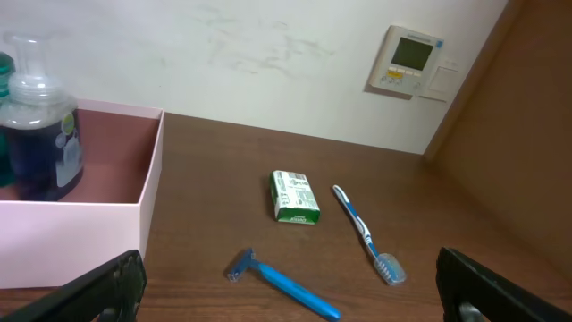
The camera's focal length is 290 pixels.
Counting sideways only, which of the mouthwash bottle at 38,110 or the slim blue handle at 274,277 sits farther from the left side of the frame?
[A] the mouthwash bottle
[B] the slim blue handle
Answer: [B]
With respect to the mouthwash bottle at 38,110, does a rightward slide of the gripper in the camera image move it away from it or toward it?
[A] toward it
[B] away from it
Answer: [B]
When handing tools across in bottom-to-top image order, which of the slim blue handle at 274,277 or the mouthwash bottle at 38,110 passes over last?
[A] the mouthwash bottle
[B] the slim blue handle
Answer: [A]
